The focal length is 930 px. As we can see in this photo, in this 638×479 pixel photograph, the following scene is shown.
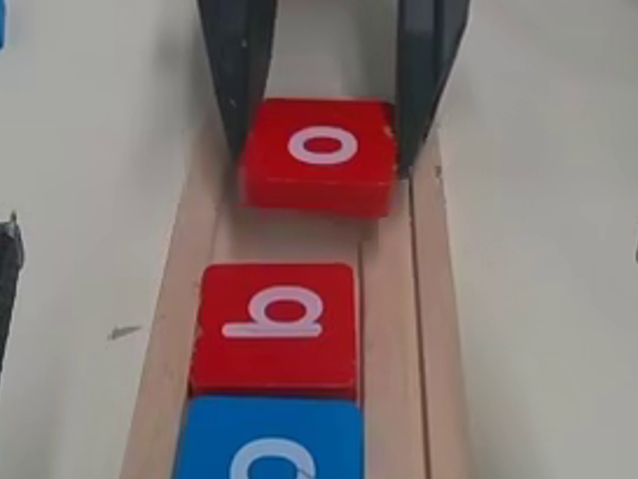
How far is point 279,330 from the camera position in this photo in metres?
0.152

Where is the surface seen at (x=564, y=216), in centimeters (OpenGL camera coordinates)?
(5.4, 0.5, -20.8)

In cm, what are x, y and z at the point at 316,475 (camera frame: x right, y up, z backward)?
(-0.1, -3.3, -13.2)

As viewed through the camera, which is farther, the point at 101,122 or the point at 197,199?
the point at 101,122

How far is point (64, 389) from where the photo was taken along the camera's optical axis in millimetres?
180

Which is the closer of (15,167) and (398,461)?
(398,461)

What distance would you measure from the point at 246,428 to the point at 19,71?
16.1 centimetres

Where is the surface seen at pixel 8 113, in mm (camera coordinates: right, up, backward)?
(-85, 34, -244)

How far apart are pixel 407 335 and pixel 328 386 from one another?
0.026 metres

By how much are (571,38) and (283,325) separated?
0.490 ft

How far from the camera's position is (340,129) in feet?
0.637

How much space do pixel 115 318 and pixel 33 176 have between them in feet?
0.177

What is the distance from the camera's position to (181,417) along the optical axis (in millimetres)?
144

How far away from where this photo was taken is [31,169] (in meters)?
0.226

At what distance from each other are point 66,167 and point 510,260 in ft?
0.360

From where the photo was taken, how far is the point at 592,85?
0.243 metres

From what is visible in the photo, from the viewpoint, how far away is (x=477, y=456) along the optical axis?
0.168m

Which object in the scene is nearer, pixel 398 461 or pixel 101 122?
pixel 398 461

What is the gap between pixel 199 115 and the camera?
0.779 feet

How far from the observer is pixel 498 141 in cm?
22.6

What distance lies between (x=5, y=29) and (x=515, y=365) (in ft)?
0.614
